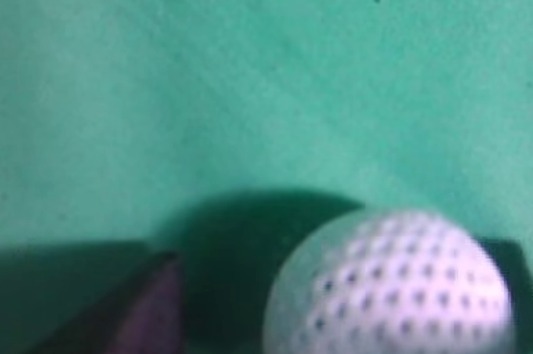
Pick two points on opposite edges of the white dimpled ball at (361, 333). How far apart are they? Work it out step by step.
True size ≈ 4.0 cm
Endpoints: (263, 333), (514, 333)
Size in pixels = 514 - 263 = 251 px
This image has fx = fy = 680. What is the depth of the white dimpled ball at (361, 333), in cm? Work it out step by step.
Distance from the camera = focal length · true size / size in pixels = 680 · 4.0 / 251 = 10.8 cm
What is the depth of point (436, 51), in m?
0.145
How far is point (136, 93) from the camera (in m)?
0.139
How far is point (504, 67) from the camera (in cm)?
14.6
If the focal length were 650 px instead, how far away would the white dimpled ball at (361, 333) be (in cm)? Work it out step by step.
Distance from the camera = focal length · true size / size in pixels = 650 · 4.0 / 251 = 10.4 cm
